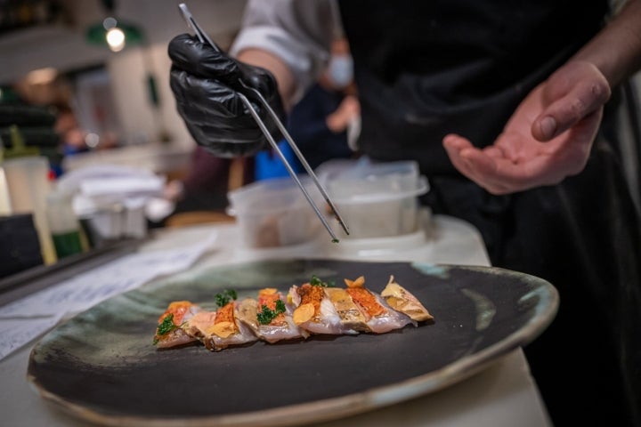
Could you tell me whether the raw fish slice at (274, 324) would fit into a gap 50 millimeters wide? Answer yes or no.
yes
Estimate the physical length of the plated fish dish at (289, 316) from the picture. Tell me briefly.
155 millimeters, roughly.
Which one is less deep in the scene, the black latex glove at (221, 98) or the raw fish slice at (274, 324)? Tell me briefly.
the raw fish slice
